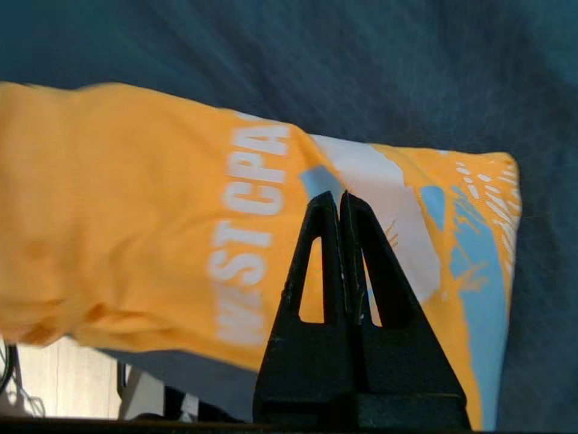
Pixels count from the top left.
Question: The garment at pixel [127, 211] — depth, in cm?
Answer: 19

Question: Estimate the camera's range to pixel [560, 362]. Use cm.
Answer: 19

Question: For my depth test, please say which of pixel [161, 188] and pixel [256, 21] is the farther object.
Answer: pixel [256, 21]

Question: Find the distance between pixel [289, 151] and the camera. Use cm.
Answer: 18

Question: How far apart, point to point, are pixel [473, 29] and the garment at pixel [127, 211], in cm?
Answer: 20

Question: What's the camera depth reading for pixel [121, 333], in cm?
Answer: 20

